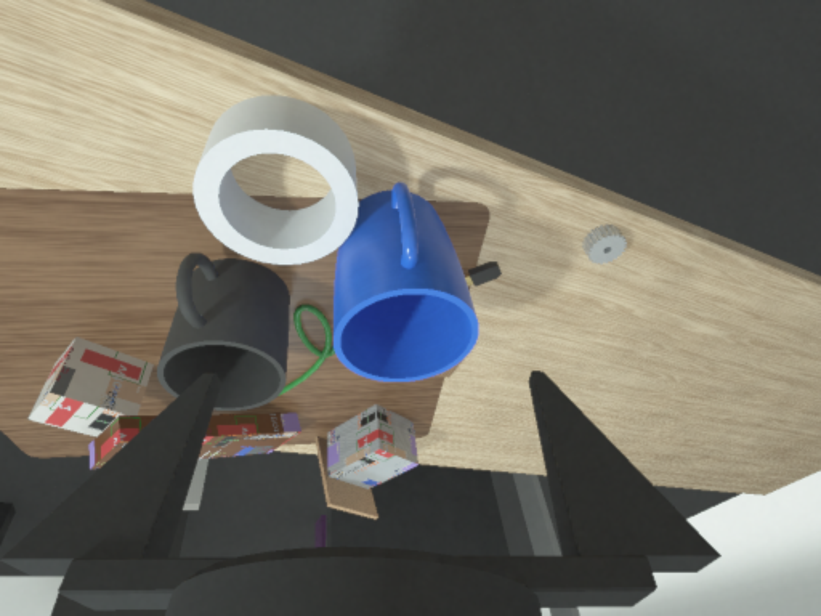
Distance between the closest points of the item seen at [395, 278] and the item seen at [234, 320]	59 mm
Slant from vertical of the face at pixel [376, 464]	90°
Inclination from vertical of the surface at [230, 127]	0°
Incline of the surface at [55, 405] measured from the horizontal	1°
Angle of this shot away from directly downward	48°
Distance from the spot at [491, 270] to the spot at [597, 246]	96 mm
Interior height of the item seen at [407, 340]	117 mm
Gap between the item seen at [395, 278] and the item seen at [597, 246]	134 mm
